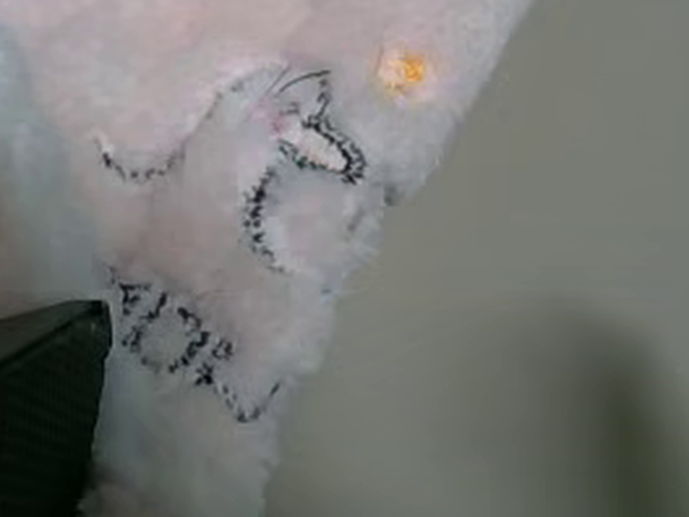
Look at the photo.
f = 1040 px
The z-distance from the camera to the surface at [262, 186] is 0.110 metres.
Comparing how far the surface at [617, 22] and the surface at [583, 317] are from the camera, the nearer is the surface at [583, 317].
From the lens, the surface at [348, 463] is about 0.112 metres away.
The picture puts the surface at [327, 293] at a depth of 0.115 metres.
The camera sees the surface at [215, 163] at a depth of 0.110 metres.
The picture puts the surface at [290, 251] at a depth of 0.109 metres.
